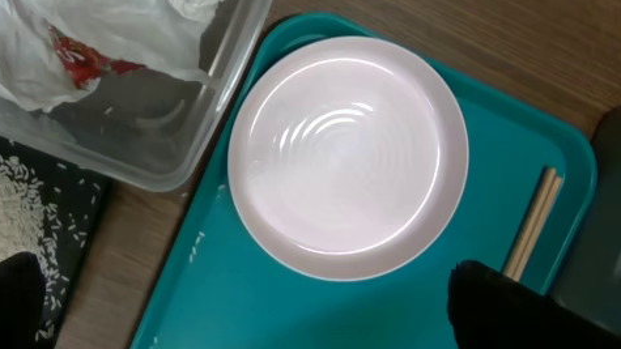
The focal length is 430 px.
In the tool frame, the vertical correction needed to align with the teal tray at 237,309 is 21.2 centimetres down.
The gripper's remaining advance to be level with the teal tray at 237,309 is 17.3 centimetres.
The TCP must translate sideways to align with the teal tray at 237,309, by 1.0 centimetres to the left.
